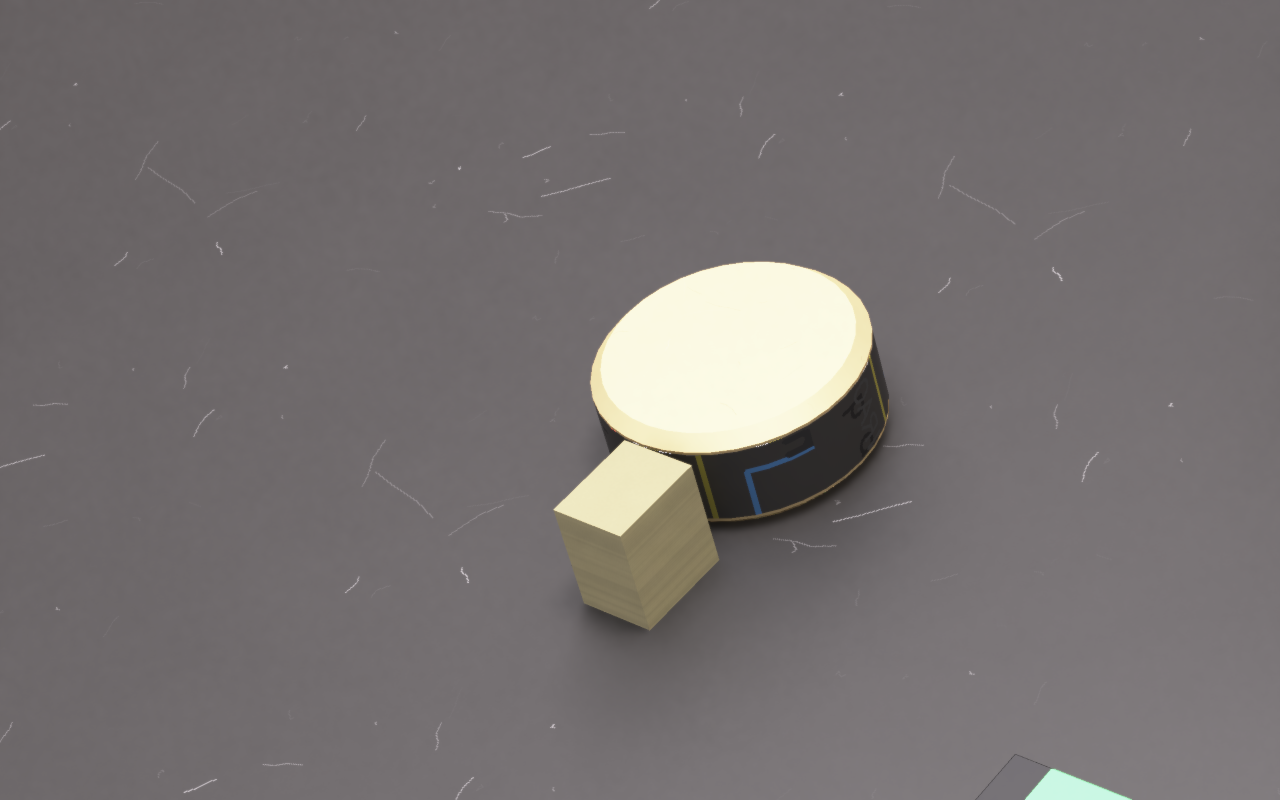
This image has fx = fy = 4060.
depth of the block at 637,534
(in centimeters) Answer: 114.5
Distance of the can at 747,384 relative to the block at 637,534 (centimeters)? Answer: 6.4
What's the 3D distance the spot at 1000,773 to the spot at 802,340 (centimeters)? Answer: 18.6
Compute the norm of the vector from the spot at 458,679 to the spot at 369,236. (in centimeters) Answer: 22.3
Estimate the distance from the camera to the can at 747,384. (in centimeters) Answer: 118.0
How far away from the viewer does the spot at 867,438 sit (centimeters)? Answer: 118.9
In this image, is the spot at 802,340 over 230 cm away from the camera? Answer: No
